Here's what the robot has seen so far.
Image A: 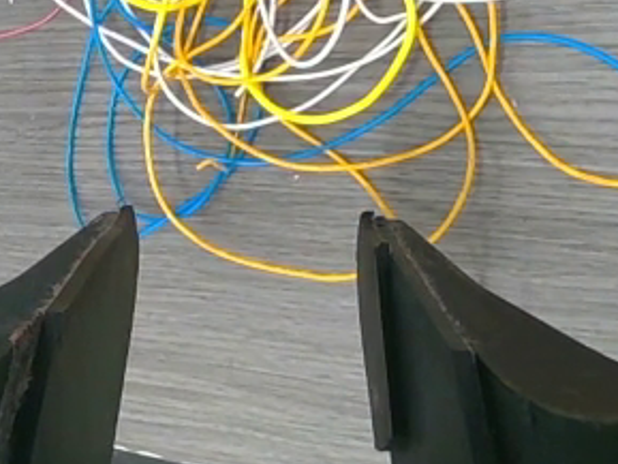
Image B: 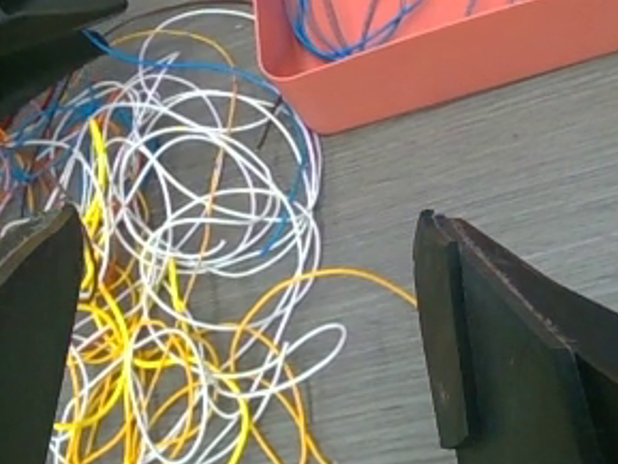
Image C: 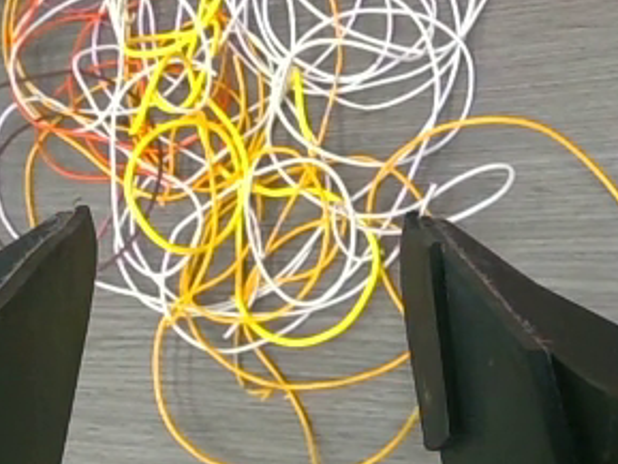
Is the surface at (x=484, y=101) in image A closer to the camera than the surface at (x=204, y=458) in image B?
yep
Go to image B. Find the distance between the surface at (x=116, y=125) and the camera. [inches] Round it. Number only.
18
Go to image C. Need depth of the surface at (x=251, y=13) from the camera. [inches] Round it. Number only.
15
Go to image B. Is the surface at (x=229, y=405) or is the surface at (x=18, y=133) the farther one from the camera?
surface at (x=18, y=133)
